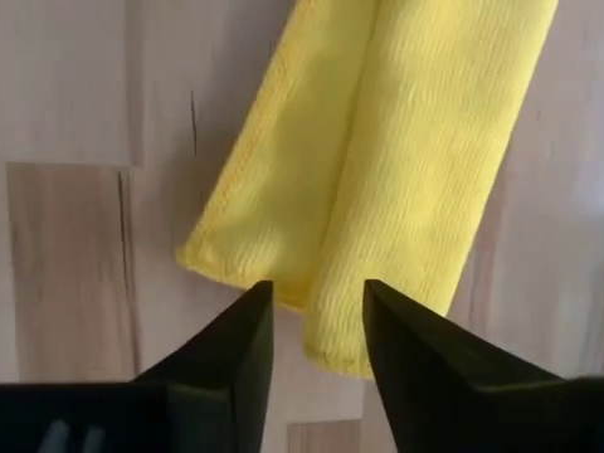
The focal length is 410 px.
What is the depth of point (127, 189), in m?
0.141
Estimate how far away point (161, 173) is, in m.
0.142
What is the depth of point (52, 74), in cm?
13.1
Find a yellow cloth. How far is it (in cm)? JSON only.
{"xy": [347, 200], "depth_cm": 12.9}
